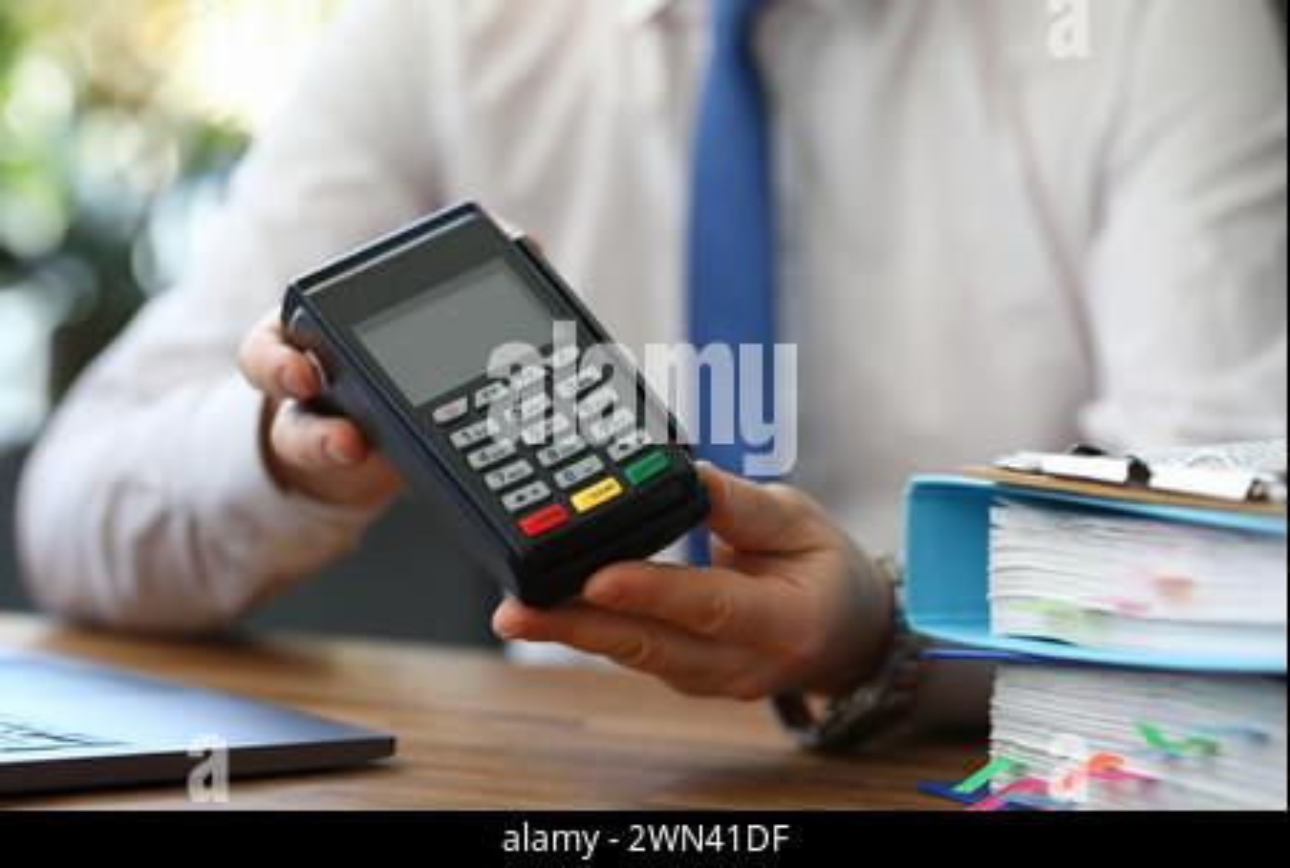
| the payment terminal located at x=497, y=402 z-depth (cm) | 99.4 |
| the wristwatch located at x=867, y=697 z-depth (cm) | 113.8 |
| the spot at x=247, y=545 z-depth (cm) | 143.6 |
| the spot at x=454, y=368 z-depth (cm) | 100.4 |
| the spot at x=958, y=10 z-depth (cm) | 147.7 |
| the spot at x=1099, y=723 z-depth (cm) | 91.4 |
| straight-line distance the spot at x=958, y=10 to the payment terminal located at x=497, y=402 (cm) | 56.7 |
| distance between the spot at x=247, y=545 and the wristwatch located at x=867, y=697 (cm) | 41.7 |
